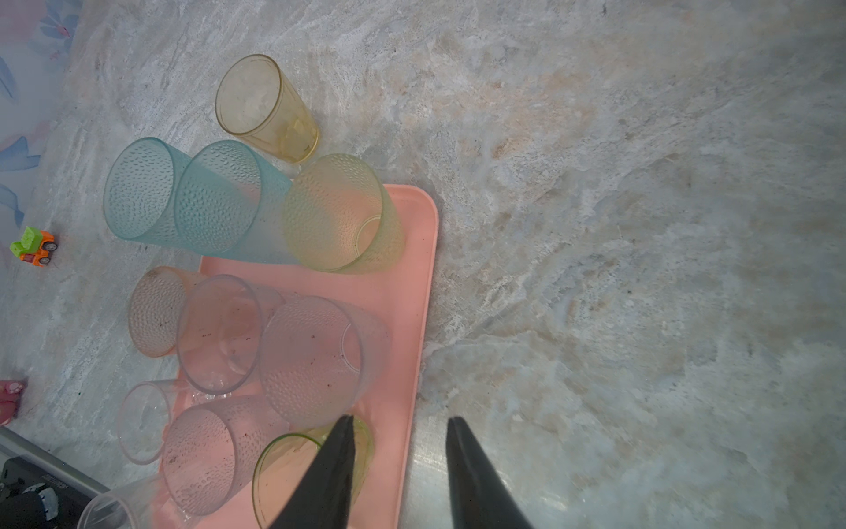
I need the salmon-pink tray near 392,292 at the frosted dimpled plastic tumbler near 221,432. Do I move it left or right in the picture? left
In the image, going from the salmon-pink tray near 392,292 to the frosted dimpled plastic tumbler near 221,432, is the direction up or down? down
